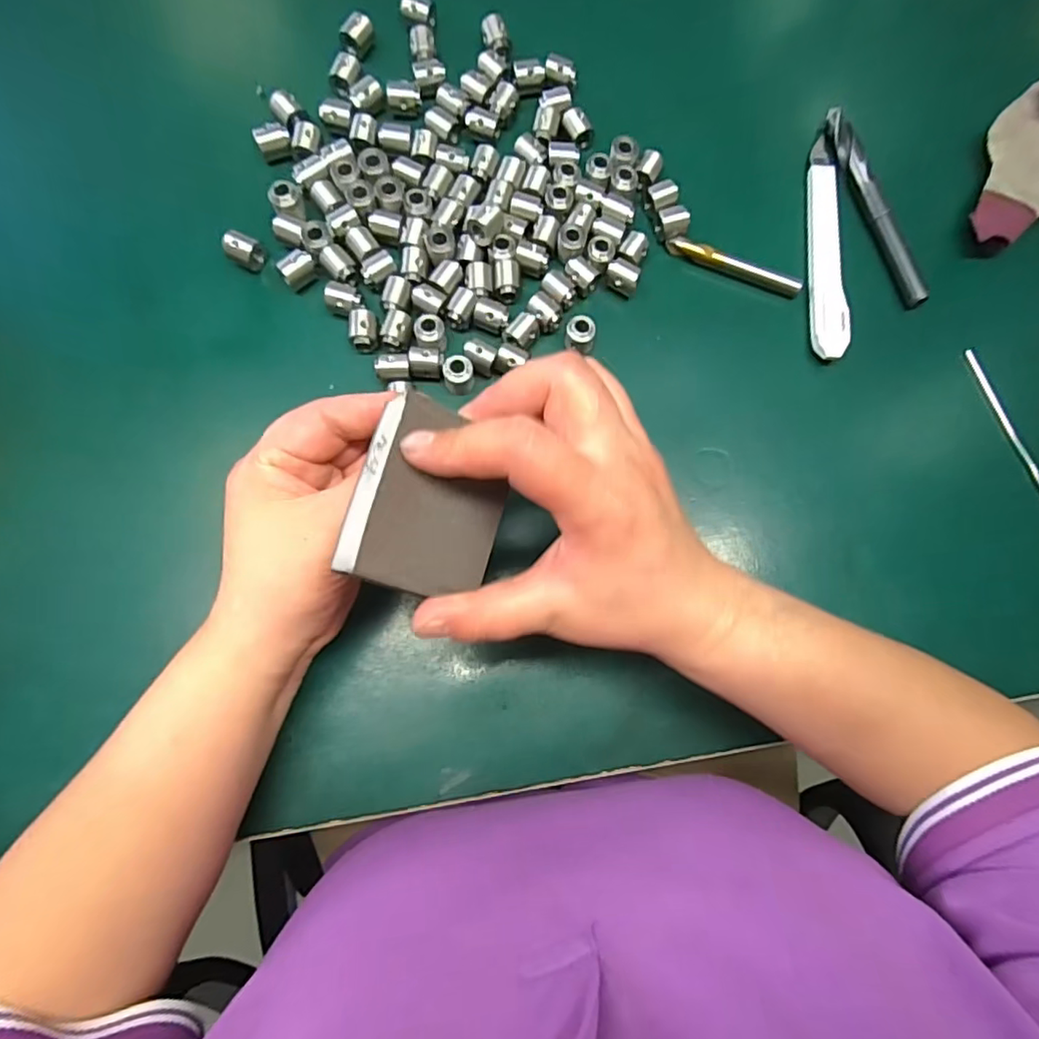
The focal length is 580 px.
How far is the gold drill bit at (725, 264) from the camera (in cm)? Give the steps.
Opposite edges: (666, 241), (799, 293)
Physical size across the line of sight ≈ 8.4 cm
Size in pixels = √((799 − 666)² + (293 − 241)²) = 143 px
Distance = focal length × physical size / size in pixels = 580 × 8.4 / 143 = 34.1 cm
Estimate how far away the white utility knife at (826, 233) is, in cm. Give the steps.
Opposite edges: (824, 132), (831, 362)
Physical size across the line of sight ≈ 13.5 cm
Size in pixels = √((831 − 824)² + (362 − 132)²) = 230 px
Distance = focal length × physical size / size in pixels = 580 × 13.5 / 230 = 34.0 cm
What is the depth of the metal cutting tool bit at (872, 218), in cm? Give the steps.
Opposite edges: (828, 111), (919, 307)
Physical size across the line of sight ≈ 13.1 cm
Size in pixels = √((919 − 828)² + (307 − 111)²) = 216 px
Distance = focal length × physical size / size in pixels = 580 × 13.1 / 216 = 35.2 cm
